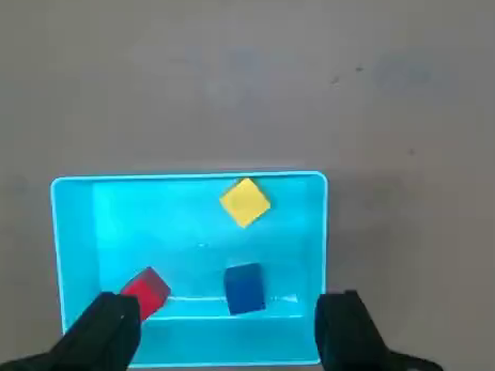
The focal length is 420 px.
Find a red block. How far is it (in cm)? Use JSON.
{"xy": [148, 288], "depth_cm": 54.5}
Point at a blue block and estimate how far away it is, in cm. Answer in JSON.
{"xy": [243, 278], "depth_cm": 54.9}
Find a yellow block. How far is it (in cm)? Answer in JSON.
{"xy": [245, 202], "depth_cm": 52.7}
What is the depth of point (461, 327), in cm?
61.2
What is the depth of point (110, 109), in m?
0.56
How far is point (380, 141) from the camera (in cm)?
57.5
